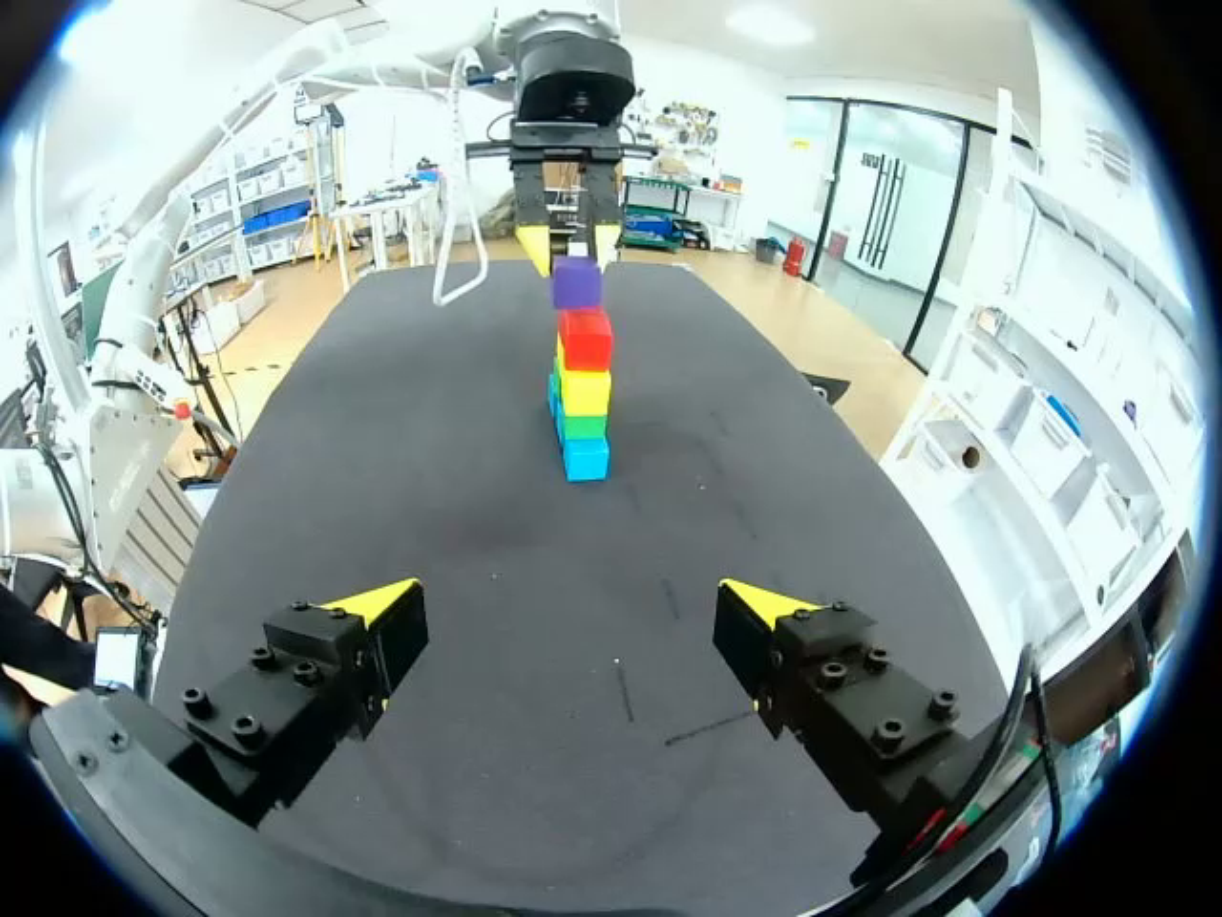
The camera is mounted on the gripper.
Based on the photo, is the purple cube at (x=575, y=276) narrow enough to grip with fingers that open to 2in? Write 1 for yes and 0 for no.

1

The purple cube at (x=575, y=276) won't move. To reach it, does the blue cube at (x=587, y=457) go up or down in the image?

Up.

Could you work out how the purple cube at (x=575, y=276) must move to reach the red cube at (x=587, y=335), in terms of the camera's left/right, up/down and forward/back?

Right 0.3in, down 1.5in, forward 0.5in.

